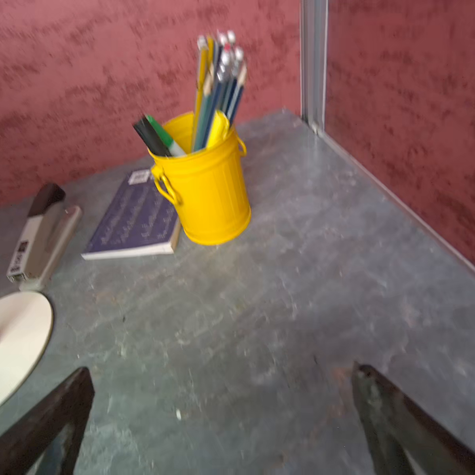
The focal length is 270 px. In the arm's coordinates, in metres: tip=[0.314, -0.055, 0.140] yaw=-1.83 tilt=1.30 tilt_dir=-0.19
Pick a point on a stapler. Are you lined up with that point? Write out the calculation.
Stapler: pixel (52, 220)
Going straight down, the gripper lands at: (269, 460)
Error right in the image ~ -0.269 m
Error up in the image ~ 0.253 m
Image right, in the arm's axes = (cos(yaw), sin(yaw)) = (cos(-1.83), sin(-1.83)) = (-0.256, -0.967)
Image up, in the arm's axes = (-sin(yaw), cos(yaw)) = (0.967, -0.256)
Move = error right * image right + error up * image up = -0.269 * (-0.256, -0.967) + 0.253 * (0.967, -0.256) = (0.314, 0.195) m
Target = tip + move = (0.314, -0.055) + (0.314, 0.195) = (0.628, 0.140) m
Length of the move = sqrt(0.314**2 + 0.195**2) = 0.370 m
Lined up (within 0.02 m)? 0.370 >= 0.02, so no
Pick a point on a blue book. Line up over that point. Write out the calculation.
Blue book: pixel (139, 226)
Going straight down, the gripper lands at: (269, 460)
Error right in the image ~ -0.147 m
Error up in the image ~ 0.240 m
Image right, in the arm's axes = (cos(yaw), sin(yaw)) = (cos(-1.83), sin(-1.83)) = (-0.256, -0.967)
Image up, in the arm's axes = (-sin(yaw), cos(yaw)) = (0.967, -0.256)
Move = error right * image right + error up * image up = -0.147 * (-0.256, -0.967) + 0.240 * (0.967, -0.256) = (0.270, 0.081) m
Target = tip + move = (0.314, -0.055) + (0.270, 0.081) = (0.584, 0.026) m
Length of the move = sqrt(0.270**2 + 0.081**2) = 0.282 m
Lined up to begin with (within 0.02 m)? 0.282 >= 0.02, so no
